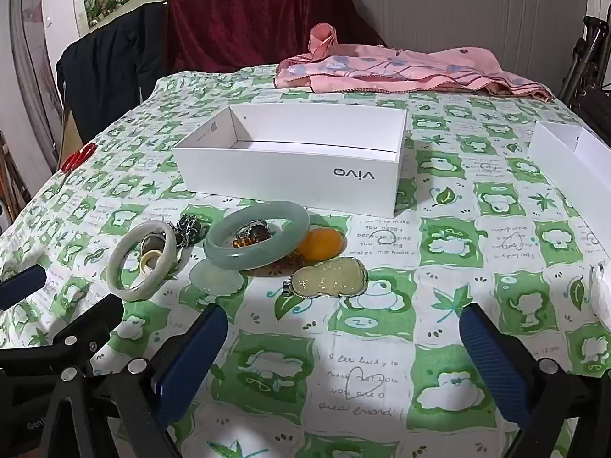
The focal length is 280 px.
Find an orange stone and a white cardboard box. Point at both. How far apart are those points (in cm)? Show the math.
Orange stone: pixel (323, 243), depth ≈ 17.1 cm
White cardboard box: pixel (328, 156), depth ≈ 16.9 cm
Difference in the image plane ≈ 5.3 cm
Depth difference = 17.1 - 16.9 = 0.2 cm
Total distance = √(difference in the image plane² + depth difference²) = √(5.3² + 0.2²) = 5.3 cm
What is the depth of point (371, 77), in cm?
38.3
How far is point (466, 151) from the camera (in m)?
0.258
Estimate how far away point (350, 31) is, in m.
0.614
